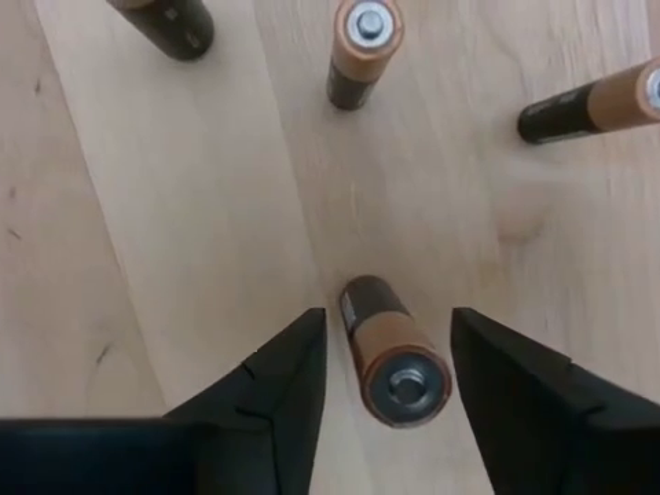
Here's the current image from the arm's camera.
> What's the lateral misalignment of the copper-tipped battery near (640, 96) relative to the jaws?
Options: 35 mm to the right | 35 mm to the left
35 mm to the right
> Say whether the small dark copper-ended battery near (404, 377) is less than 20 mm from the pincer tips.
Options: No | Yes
No
